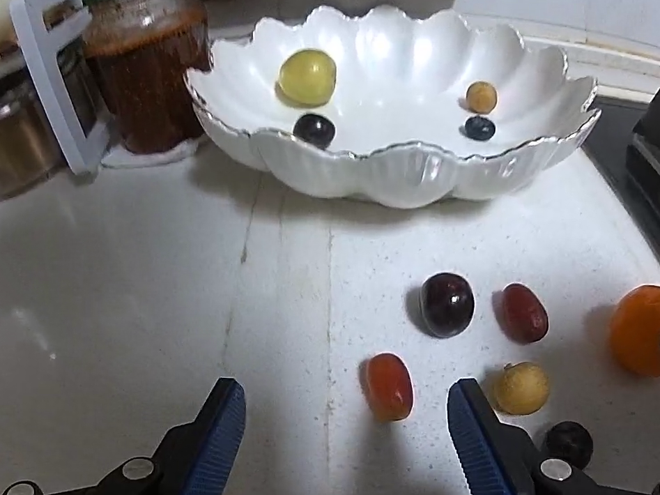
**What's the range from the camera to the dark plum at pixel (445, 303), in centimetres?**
18.2 centimetres

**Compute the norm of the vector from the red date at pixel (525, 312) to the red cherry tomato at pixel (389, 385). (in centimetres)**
7.3 centimetres

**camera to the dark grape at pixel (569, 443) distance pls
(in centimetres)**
14.1 centimetres

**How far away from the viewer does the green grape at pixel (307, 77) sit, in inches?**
12.1 inches

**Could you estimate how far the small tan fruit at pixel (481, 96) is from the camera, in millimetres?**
306 millimetres

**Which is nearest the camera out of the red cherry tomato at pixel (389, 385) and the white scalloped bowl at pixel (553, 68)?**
the red cherry tomato

